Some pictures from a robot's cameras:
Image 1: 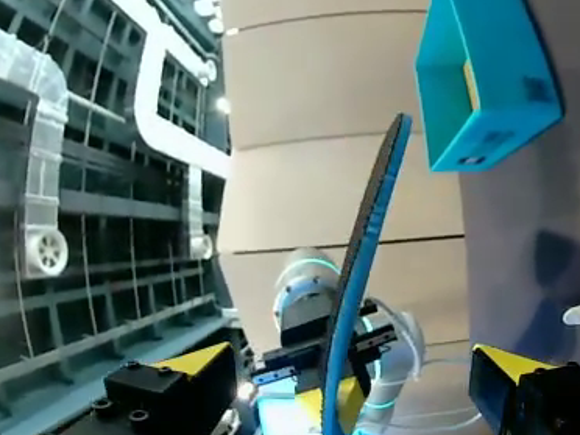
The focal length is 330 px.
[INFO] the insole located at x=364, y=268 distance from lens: 0.12 m
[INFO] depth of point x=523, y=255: 0.51 m
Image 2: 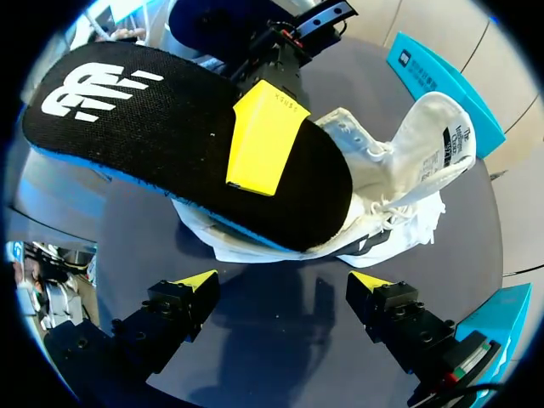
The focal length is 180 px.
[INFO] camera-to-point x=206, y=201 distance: 0.05 m
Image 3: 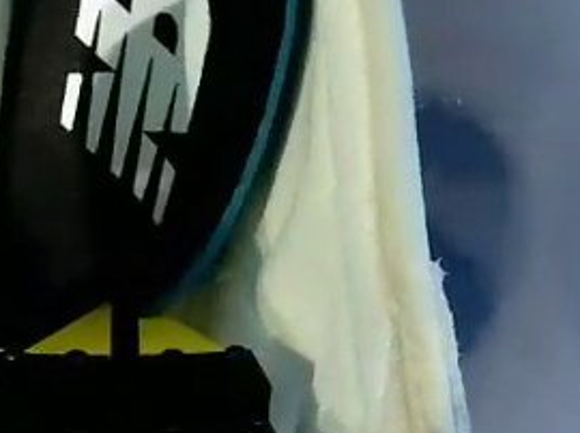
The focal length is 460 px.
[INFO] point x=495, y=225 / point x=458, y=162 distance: 0.03 m
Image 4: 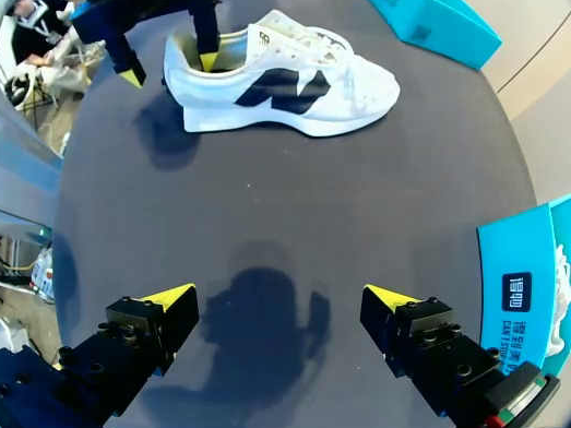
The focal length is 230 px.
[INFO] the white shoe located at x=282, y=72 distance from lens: 0.19 m
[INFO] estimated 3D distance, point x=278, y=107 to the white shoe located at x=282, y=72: 0.05 m
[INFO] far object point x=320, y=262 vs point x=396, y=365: Point x=320, y=262
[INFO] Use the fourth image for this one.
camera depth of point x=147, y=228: 0.23 m
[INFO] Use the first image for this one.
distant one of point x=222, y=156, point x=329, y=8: Point x=222, y=156
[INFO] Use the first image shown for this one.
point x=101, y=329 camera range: 4.95 m
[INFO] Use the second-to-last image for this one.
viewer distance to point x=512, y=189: 0.16 m
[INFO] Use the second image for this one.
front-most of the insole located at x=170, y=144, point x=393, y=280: The insole located at x=170, y=144
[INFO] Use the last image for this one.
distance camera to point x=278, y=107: 0.23 m
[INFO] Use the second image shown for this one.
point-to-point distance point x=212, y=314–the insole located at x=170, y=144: 0.19 m
